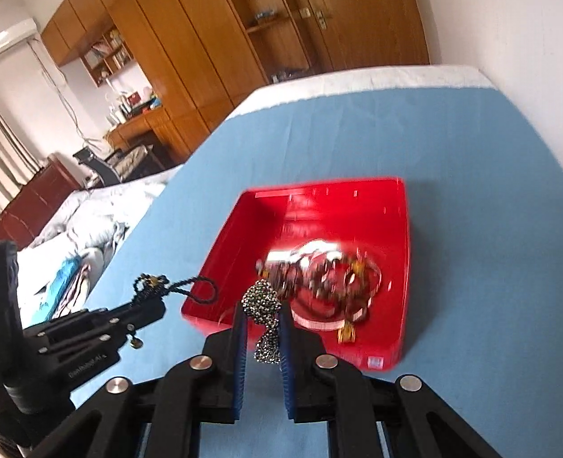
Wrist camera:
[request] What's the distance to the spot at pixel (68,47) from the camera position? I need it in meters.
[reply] 1.809 m
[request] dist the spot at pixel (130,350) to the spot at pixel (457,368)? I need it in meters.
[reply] 0.463 m
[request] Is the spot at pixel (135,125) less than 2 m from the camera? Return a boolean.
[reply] false
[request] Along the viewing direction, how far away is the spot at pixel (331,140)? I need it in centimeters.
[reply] 61.8 cm
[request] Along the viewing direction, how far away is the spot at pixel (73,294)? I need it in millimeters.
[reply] 969 mm
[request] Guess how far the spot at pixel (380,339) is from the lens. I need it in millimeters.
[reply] 280 mm
